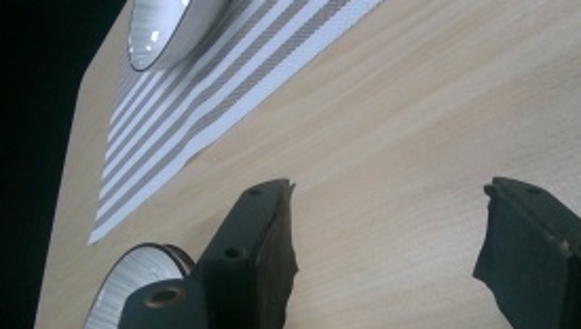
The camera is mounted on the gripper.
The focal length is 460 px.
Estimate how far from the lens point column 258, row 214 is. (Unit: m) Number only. 0.09
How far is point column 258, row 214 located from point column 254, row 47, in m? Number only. 0.21
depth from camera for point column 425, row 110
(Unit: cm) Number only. 16
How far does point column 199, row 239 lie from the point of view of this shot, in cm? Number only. 29
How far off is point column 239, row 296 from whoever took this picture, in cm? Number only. 7
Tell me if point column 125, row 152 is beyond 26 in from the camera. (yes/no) no
